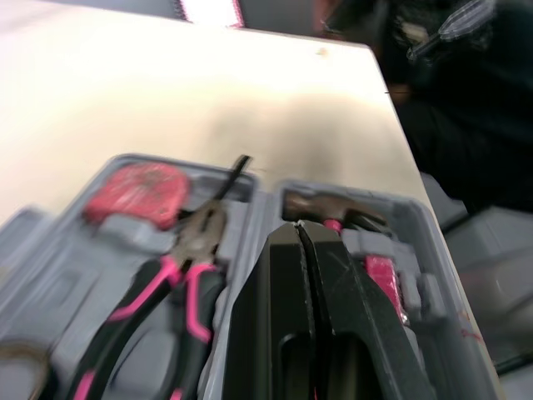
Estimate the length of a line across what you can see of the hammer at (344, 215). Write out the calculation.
Real size ≈ 7.7 cm
Edge pixels: (284, 200), (388, 227)
Size in the image = √((388 − 284)² + (227 − 200)²) = 107 px
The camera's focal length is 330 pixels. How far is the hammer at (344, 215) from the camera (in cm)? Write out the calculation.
Depth = focal length × real size ÷ size in the image = 330 × 7.7 ÷ 107 = 23.7 cm
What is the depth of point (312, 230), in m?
0.08
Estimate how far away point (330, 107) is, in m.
0.42
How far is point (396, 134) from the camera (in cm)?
38.3
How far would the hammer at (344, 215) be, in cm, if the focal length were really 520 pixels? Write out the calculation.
Depth = focal length × real size ÷ size in the image = 520 × 7.7 ÷ 107 = 37.4 cm
